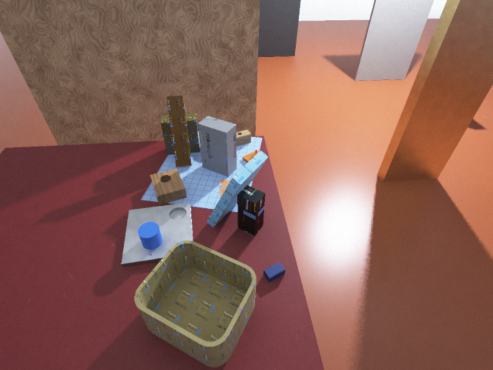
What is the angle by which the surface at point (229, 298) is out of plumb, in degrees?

90

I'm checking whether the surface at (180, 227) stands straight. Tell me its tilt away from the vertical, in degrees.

90

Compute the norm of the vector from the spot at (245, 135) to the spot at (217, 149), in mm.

206

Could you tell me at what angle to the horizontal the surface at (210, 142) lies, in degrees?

90

